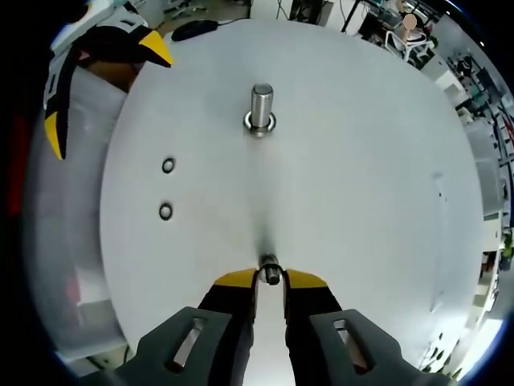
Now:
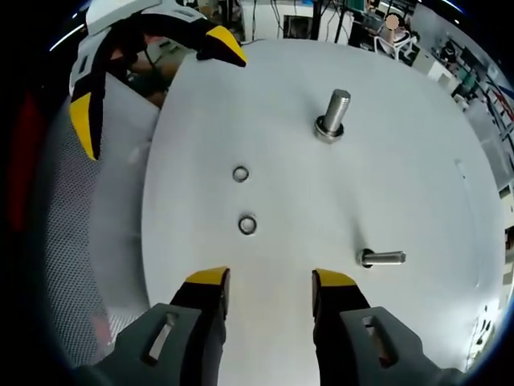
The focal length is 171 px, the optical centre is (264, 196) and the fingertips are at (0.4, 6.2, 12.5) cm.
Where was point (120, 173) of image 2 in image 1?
[88, 155]
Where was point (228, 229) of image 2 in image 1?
[152, 213]
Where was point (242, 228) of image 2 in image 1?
[162, 214]
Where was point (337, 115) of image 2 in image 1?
[263, 111]
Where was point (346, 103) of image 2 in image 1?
[268, 99]
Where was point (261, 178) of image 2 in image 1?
[185, 171]
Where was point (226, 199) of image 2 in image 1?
[153, 187]
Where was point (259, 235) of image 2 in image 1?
[174, 222]
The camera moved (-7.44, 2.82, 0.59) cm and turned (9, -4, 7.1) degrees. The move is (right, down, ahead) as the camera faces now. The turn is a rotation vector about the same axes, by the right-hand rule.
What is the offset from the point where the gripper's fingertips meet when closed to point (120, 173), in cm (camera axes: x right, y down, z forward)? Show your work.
In image 1: (88, 155)
Lens distortion: too large to triangulate
Estimated depth: about 17.4 cm
Right of the camera: about -20.0 cm
Down from the camera: about -3.2 cm
Offset = (right, down, depth) - fingertips = (-20.0, -3.2, 17.4) - (0.4, 6.2, 12.5) = (-20.4, -9.4, 4.9) cm
Between the fingers? no
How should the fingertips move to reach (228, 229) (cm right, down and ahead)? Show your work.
In image 1: (152, 213)
Lens distortion: too large to triangulate
Estimated depth: about 15.6 cm
Right of the camera = (x - centre x) * depth / focal length = (228 - 264) * 15.6 / 171 = -3.3 cm
Down from the camera = (y - centre y) * depth / focal length = (229 - 196) * 15.6 / 171 = 3.0 cm
Offset = (right, down, depth) - fingertips = (-3.3, 3.0, 15.6) - (0.4, 6.2, 12.5) = (-3.7, -3.2, 3.1) cm
Between the fingers? no
